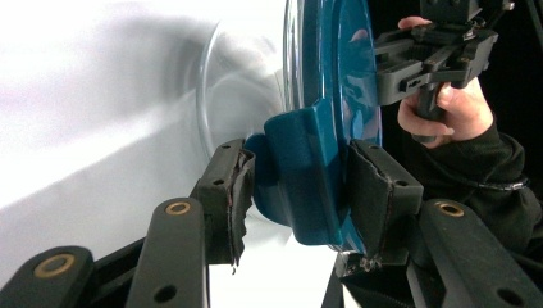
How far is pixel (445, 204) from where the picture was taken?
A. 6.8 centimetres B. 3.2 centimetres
A.
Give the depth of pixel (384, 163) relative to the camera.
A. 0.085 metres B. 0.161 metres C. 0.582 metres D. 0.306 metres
A.
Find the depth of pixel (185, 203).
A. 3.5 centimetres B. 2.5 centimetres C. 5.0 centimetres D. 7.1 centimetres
D.
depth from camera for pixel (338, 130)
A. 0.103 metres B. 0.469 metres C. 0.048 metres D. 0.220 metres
A.
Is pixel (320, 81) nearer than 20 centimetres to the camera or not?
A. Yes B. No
A.
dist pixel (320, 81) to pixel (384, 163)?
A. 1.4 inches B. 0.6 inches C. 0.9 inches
A.
